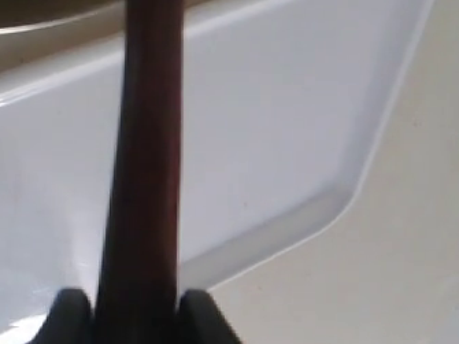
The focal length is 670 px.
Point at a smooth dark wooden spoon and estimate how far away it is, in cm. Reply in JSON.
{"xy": [134, 310], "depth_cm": 10.8}
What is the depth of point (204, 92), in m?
0.28
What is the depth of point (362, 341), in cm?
66.4
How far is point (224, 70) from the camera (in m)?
0.28
